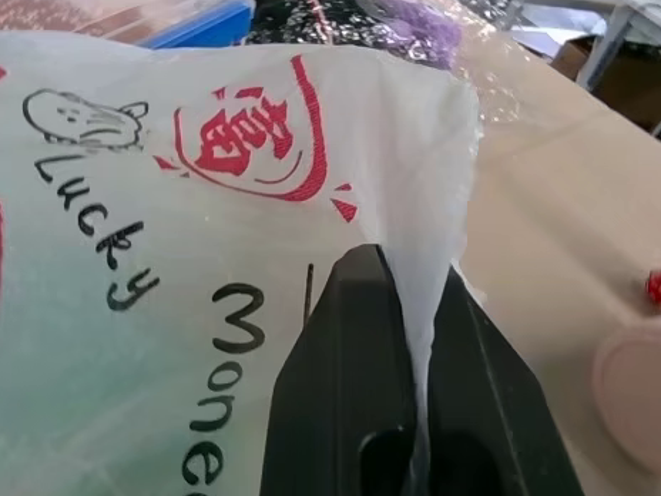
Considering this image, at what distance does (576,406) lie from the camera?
0.300 meters

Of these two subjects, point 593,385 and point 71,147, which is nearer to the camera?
point 71,147

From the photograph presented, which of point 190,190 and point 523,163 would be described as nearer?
point 190,190

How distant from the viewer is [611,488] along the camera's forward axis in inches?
10.72

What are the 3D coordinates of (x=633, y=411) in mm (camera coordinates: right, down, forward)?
(149, 81, 278)

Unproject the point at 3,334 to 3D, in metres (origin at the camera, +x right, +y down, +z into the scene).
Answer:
(-0.062, 0.016, 0.106)

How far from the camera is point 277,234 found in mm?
122

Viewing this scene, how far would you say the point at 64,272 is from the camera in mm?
112

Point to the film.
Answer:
(90, 282)

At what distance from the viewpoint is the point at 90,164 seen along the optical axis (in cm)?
13.1

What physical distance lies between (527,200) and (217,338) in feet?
1.219

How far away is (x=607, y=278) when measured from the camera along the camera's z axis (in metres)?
0.390

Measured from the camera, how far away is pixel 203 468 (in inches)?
3.58

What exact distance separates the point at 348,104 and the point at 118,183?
0.181 feet

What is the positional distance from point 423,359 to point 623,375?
25.8 cm

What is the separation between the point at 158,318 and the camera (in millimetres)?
107

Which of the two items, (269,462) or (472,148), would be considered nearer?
(269,462)

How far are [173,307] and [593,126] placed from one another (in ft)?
1.880
